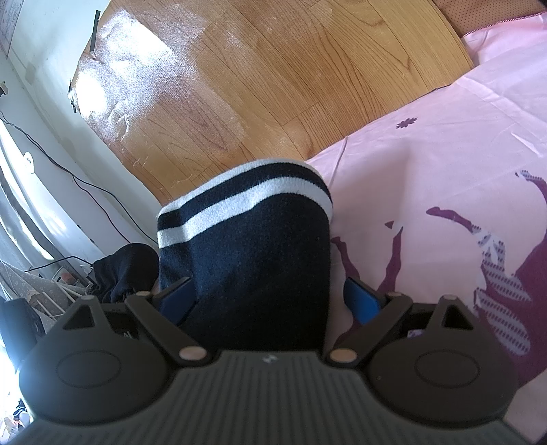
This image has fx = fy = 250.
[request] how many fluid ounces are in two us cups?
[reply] 16 fluid ounces
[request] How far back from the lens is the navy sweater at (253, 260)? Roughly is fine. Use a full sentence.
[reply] From the viewpoint of this photo, the navy sweater at (253, 260) is 0.16 metres away.
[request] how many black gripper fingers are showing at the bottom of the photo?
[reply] two
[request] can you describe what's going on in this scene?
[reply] a dark folded piece of clothing with pale stripes is sitting on a bed with pinkish, purple-patterned bedding. there's a wooden headboard behind it and some cables and clutter off to the left. the black gripper is at the bottom of the view, and everything looks tilted.
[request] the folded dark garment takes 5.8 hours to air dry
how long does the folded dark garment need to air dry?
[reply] it takes 5.8 hours to air dry.
